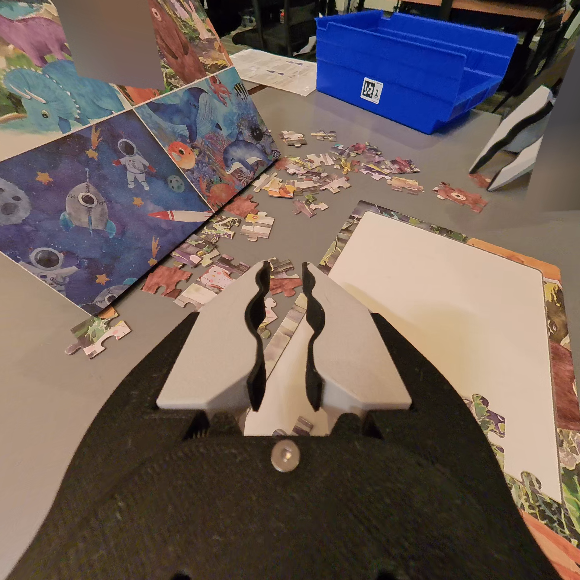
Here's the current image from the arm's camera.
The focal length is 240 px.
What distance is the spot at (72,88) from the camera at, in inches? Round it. approx. 7in
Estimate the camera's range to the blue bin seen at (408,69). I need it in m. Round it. approx. 0.38m
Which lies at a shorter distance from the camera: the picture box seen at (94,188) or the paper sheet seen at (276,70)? the picture box
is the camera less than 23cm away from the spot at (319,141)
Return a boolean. false
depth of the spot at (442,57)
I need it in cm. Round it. approx. 34cm
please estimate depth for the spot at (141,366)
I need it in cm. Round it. approx. 7cm
